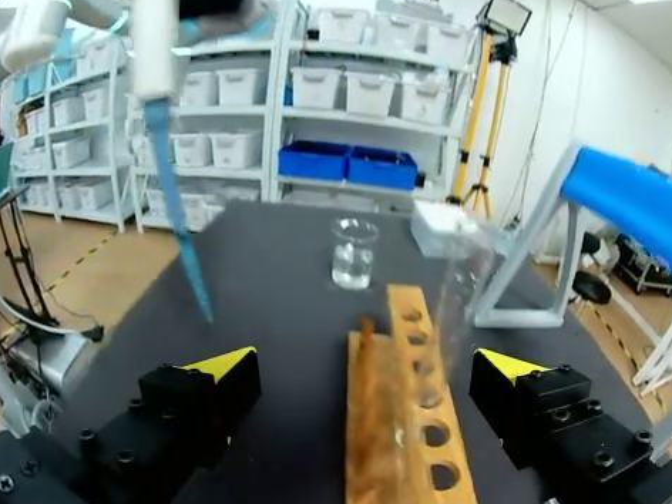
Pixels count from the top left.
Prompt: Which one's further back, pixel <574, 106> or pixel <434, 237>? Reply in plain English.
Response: Of the pair pixel <574, 106> and pixel <434, 237>, the one farther out is pixel <574, 106>.

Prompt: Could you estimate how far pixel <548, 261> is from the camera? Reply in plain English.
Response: Pixel <548, 261> sits 2.29m from the camera.

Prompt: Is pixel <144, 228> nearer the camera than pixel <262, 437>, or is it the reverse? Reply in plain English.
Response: Pixel <144, 228> and pixel <262, 437> differ in depth, and the closer of them is pixel <262, 437>.

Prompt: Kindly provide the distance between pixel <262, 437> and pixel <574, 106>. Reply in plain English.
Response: The 3D distance between pixel <262, 437> and pixel <574, 106> comes to 3.07m.

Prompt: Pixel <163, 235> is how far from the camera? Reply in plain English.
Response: Pixel <163, 235> appears at a camera distance of 2.14m.

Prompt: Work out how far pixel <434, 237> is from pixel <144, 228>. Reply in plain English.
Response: Going straight from pixel <434, 237> to pixel <144, 228> covers 2.52m.

